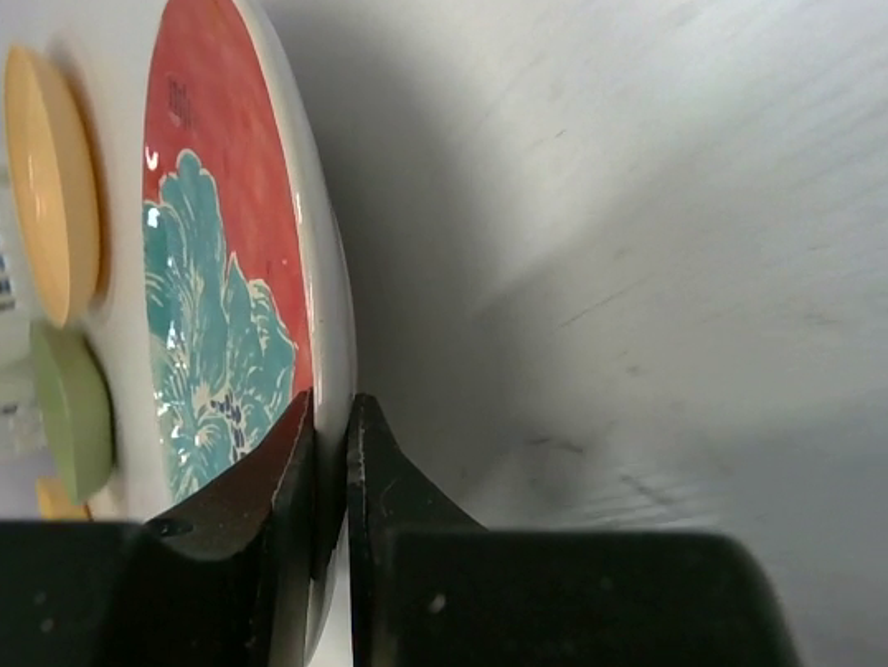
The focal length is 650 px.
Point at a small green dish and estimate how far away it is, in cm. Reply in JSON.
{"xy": [70, 378], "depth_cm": 48.6}
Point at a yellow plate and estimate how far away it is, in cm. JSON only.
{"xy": [40, 192], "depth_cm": 54.0}
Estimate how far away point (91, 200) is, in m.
0.406
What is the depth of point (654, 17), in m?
0.107
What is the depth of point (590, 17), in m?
0.117
